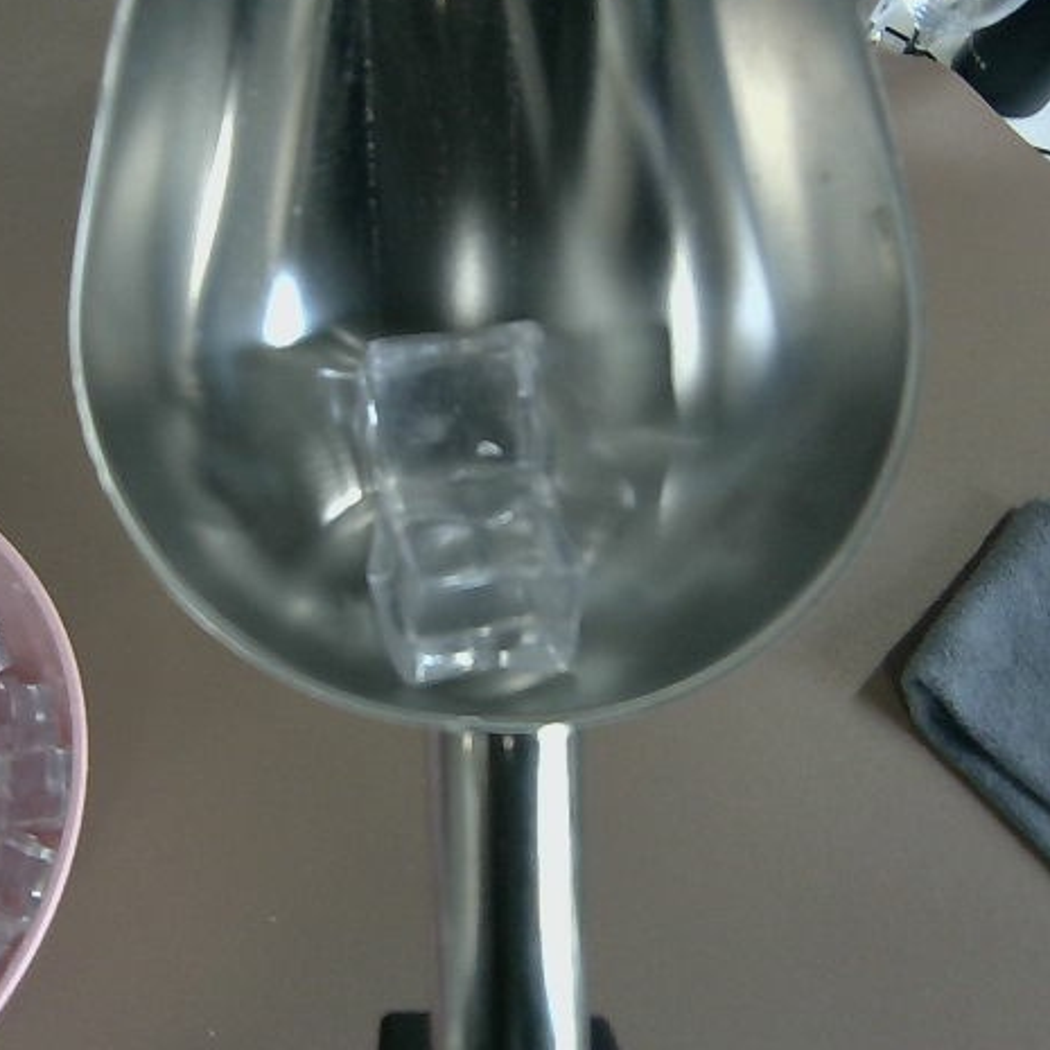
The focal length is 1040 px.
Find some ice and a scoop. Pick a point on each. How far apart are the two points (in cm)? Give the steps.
Ice: at (475, 565), depth ≈ 15.2 cm
Scoop: at (635, 163), depth ≈ 17.3 cm
Offset across the image ≈ 7.1 cm
Depth offset = 17.3 − 15.2 = 2.1 cm
Straight-line distance = √(offset across the image² + depth offset²) = √(7.1² + 2.1²) = 7.4 cm
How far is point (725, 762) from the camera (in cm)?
39.9
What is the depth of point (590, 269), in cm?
17.5
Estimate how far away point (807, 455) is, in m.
0.171
